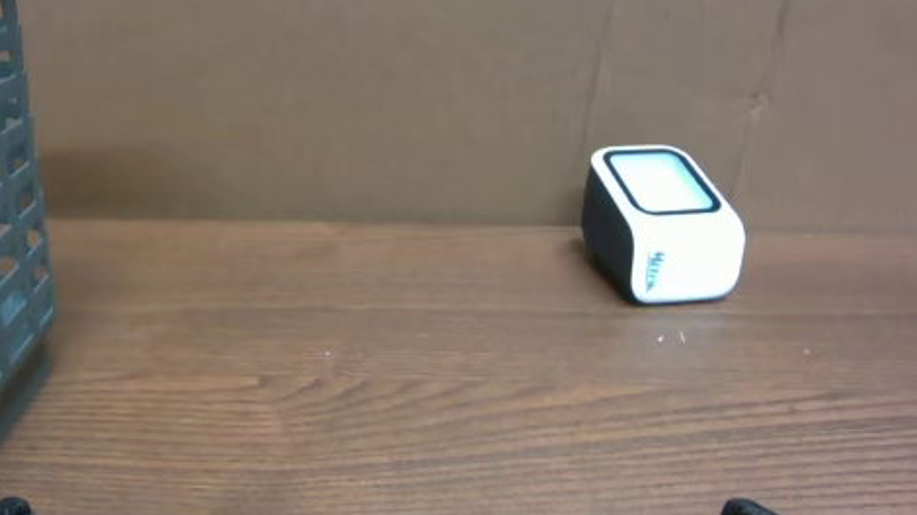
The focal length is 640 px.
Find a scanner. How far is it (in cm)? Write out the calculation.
Position in the image: (662, 223)
Opposite edges: (582, 225), (744, 225)
Apparent span = 744 - 582 = 162 px
Real span ≈ 12.0 cm
Depth = focal length × real span / apparent span = 640 × 12.0 / 162 = 47.4 cm
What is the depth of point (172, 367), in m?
0.410
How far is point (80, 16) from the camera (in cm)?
54.8
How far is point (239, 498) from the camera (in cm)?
31.7
